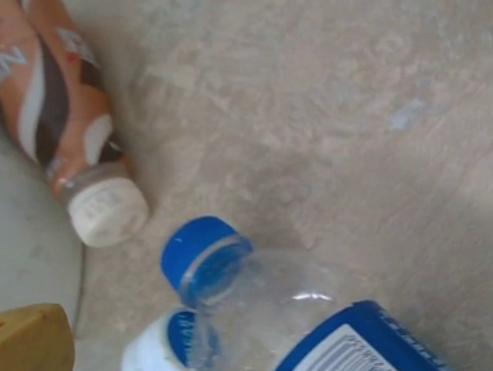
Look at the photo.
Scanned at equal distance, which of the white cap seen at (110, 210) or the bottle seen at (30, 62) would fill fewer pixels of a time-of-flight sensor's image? the white cap
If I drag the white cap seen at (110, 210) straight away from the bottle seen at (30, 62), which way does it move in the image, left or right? right
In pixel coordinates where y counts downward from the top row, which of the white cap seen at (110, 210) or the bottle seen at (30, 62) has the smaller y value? the bottle
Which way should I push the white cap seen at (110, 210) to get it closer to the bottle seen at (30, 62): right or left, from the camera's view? left
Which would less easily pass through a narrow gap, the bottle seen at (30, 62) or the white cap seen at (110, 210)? the bottle
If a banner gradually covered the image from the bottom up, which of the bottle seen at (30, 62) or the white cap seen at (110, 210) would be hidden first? the white cap
